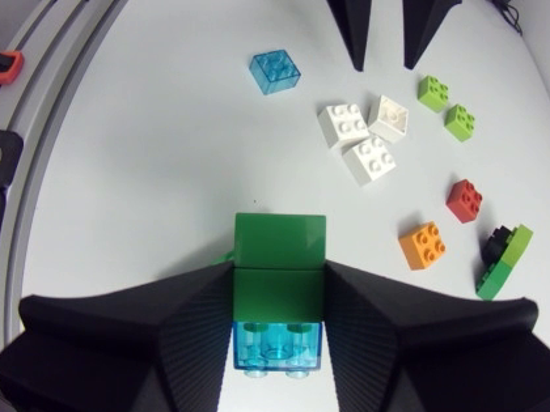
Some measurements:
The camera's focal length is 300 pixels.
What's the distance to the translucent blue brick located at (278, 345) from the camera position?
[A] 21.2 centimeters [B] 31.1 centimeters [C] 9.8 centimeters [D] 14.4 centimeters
C
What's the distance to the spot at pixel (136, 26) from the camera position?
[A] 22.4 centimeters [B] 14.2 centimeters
A
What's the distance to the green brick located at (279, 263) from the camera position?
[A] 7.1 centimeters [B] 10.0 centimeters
B
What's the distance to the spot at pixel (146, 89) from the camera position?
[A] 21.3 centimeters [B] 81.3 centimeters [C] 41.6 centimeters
A
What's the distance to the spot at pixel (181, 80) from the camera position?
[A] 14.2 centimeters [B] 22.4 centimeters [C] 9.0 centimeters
B
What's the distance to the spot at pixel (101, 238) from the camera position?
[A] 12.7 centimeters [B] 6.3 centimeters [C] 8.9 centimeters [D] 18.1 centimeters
D
